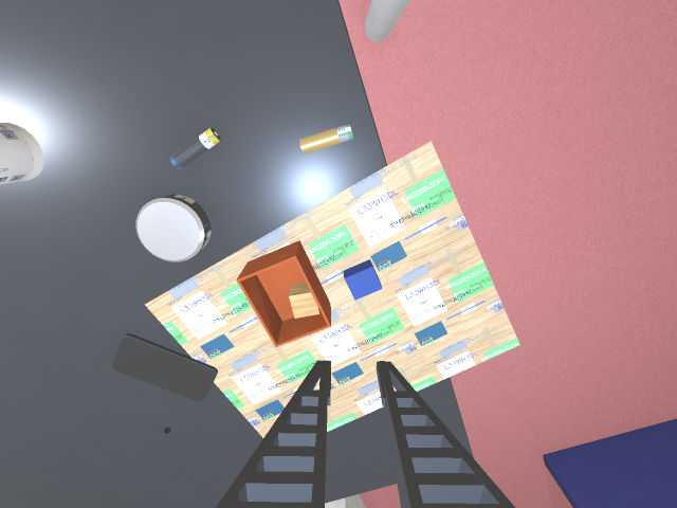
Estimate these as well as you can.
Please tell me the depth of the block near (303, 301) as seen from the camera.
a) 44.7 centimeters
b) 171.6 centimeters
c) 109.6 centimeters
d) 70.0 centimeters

a)

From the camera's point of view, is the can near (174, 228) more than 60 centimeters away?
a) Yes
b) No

b)

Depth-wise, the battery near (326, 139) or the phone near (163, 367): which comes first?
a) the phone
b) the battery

b)

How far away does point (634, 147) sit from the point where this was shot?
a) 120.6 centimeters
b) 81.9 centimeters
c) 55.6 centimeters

a)

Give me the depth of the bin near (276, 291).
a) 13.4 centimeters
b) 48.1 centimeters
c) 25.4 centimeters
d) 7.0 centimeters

b)

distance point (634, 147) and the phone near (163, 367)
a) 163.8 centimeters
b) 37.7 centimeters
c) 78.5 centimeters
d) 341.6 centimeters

a)

